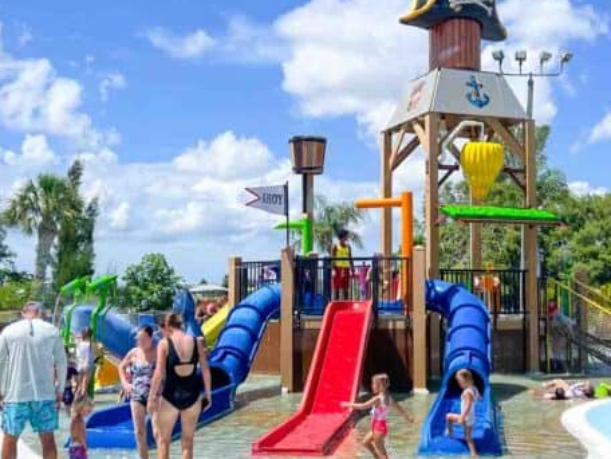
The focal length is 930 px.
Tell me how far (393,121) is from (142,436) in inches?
453

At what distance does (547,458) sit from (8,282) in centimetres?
5186

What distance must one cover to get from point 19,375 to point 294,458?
336 cm

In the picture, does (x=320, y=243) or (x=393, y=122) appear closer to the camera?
(x=393, y=122)

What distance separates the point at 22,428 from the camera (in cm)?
800

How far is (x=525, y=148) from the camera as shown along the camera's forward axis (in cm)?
1898

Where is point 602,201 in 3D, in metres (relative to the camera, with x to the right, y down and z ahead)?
(16.02, -1.49, 49.30)

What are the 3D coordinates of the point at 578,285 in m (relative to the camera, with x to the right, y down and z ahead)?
(6.17, 1.26, 20.71)

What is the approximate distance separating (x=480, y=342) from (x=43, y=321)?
745 centimetres

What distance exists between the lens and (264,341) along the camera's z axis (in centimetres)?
1955

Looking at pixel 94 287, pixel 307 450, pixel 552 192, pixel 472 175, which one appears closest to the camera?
pixel 307 450

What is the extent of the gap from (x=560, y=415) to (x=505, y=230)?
32.1 metres

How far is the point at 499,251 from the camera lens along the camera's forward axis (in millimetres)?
44211

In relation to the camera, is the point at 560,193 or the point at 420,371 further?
the point at 560,193

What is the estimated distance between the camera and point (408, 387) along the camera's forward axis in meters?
16.5

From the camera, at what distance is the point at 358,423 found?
41.7 ft

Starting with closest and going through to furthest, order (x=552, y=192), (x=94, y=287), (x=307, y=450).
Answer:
1. (x=307, y=450)
2. (x=94, y=287)
3. (x=552, y=192)

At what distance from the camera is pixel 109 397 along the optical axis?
16.6m

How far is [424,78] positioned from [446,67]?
0.51 metres

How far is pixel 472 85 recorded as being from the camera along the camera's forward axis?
1866cm

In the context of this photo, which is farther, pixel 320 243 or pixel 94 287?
pixel 320 243

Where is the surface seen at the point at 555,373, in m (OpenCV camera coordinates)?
(5.11, 2.95, 18.76)

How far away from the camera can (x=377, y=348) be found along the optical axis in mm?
16748
